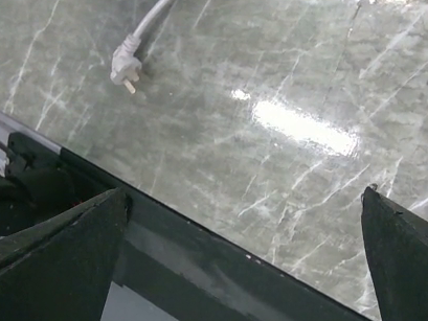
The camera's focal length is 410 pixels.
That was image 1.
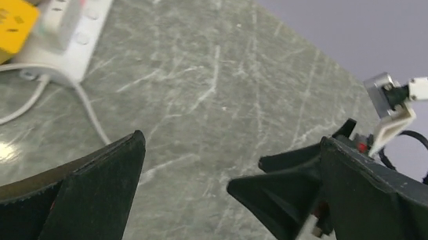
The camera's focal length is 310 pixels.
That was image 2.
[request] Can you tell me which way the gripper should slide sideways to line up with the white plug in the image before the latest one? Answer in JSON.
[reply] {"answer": "left"}
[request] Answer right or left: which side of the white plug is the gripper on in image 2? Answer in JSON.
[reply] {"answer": "right"}
